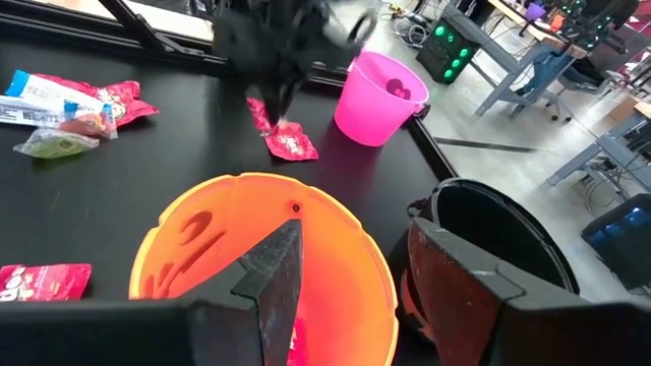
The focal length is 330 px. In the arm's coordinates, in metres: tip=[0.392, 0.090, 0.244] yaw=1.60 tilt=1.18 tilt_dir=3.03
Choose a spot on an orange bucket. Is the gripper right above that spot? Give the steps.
Orange bucket: pixel (238, 217)
Spot straight below the gripper: below the picture
Offset right in the picture: about -0.035 m
Offset up in the picture: about 0.123 m
Picture right, in the arm's axes = (cos(yaw), sin(yaw)) = (cos(1.60), sin(1.60)) = (-0.029, 1.000)
Picture up, in the arm's axes = (-sin(yaw), cos(yaw)) = (-1.000, -0.029)
Move = offset right * picture right + offset up * picture up = -0.035 * (-0.029, 1.000) + 0.123 * (-1.000, -0.029) = (-0.122, -0.039) m
Target = tip + move = (0.392, 0.090) + (-0.122, -0.039) = (0.270, 0.051) m
Distance to move = sqrt((-0.122)^2 + (-0.039)^2) = 0.128 m
Lined up (within 0.02 m)? 0.128 >= 0.02, so no
